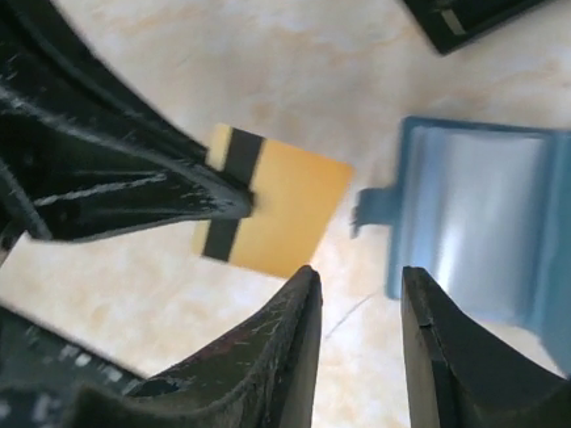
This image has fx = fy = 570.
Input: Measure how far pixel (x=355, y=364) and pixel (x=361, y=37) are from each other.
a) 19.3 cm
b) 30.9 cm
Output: a
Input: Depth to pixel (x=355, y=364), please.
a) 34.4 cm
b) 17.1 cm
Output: a
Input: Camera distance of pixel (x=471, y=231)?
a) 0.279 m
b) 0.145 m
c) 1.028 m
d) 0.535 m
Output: a
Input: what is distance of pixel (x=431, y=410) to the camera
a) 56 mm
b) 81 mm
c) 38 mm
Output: b
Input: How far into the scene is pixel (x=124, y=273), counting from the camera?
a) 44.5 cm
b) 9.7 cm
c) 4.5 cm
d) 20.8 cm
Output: a
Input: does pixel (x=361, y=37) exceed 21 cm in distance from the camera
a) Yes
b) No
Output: a
